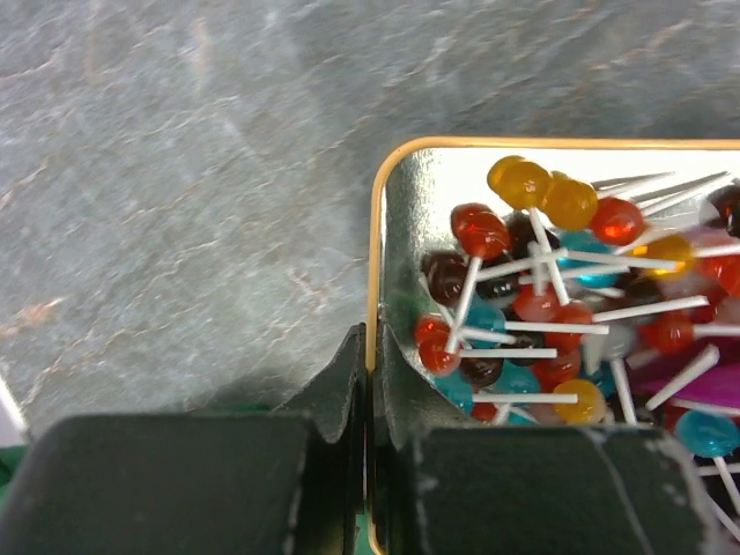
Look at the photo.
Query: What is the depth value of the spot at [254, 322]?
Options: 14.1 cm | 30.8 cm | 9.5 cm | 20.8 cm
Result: 20.8 cm
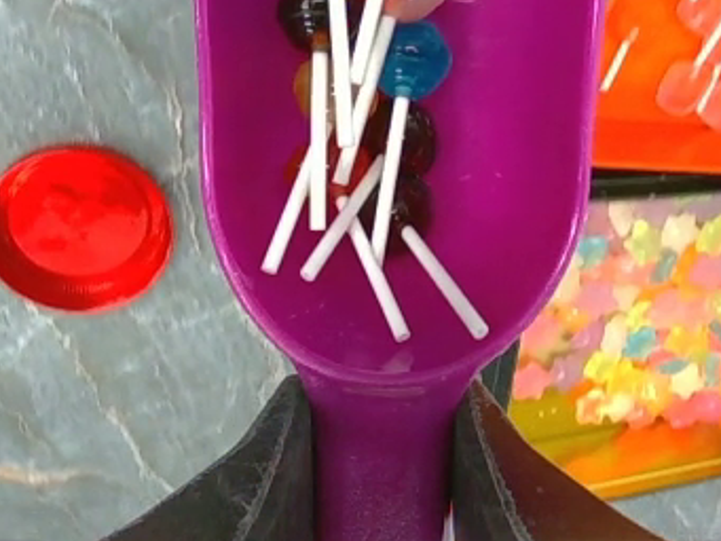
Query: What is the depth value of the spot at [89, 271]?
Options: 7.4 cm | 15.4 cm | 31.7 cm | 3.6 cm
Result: 31.7 cm
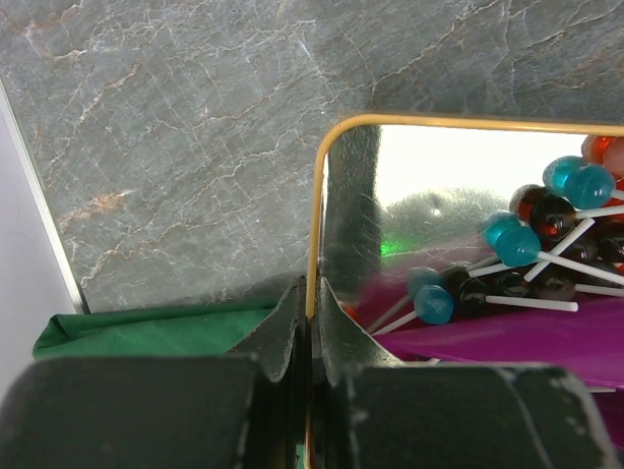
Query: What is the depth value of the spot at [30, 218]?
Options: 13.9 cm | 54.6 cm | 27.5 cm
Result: 27.5 cm
